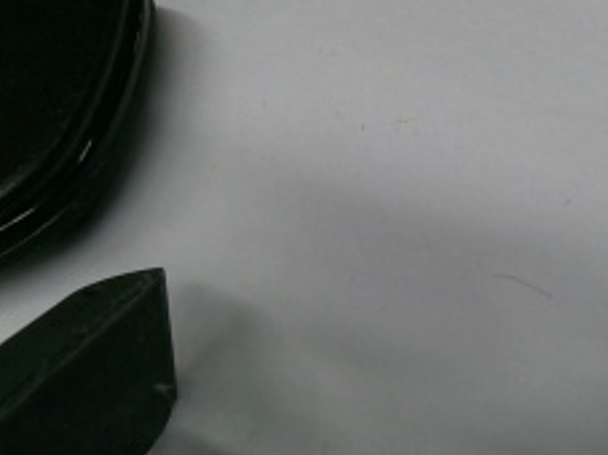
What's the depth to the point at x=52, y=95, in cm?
11.3 centimeters
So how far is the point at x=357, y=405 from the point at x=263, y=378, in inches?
0.7 inches
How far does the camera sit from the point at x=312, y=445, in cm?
9.5 centimeters
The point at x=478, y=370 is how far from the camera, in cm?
9.6 centimeters
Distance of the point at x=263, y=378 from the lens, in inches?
4.0 inches
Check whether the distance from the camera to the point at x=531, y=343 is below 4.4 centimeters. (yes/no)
No
